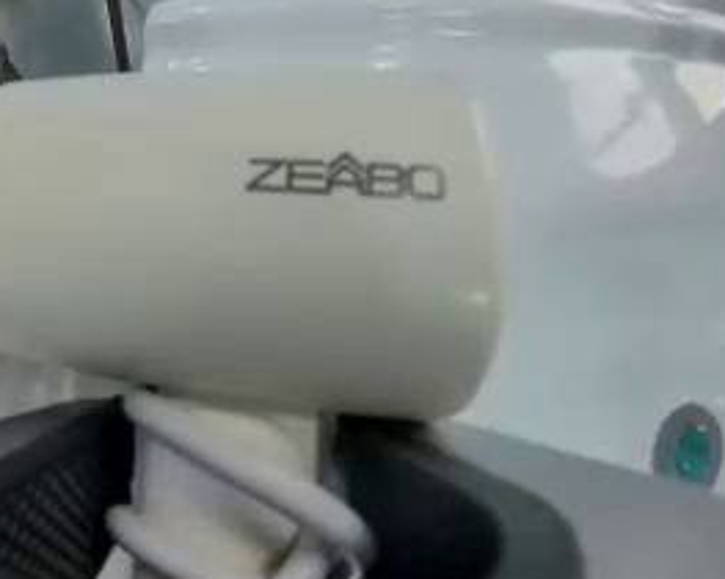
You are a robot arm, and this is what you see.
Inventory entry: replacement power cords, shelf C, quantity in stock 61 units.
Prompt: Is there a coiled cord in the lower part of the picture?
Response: Yes, a coiled cord can be seen there.

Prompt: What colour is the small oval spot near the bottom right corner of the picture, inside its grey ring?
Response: The spot inside the grey ring is teal.

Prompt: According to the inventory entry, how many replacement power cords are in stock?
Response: There are 61 units in stock.

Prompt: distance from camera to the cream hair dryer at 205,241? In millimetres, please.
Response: 58

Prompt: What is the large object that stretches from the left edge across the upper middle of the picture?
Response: It is a hair dryer.

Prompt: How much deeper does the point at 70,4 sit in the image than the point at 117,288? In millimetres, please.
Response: 718

